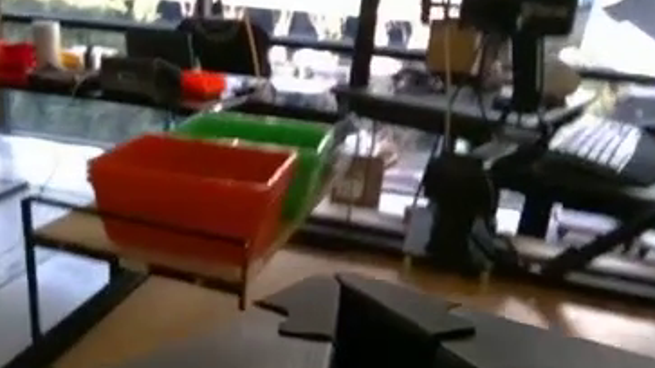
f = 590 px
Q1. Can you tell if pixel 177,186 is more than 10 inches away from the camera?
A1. Yes

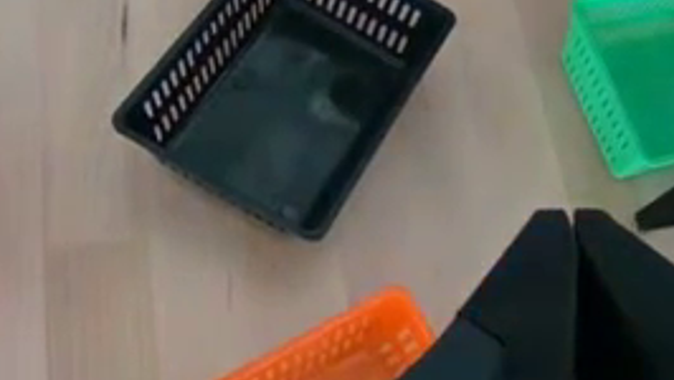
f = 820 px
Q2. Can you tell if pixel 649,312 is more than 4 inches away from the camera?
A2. No

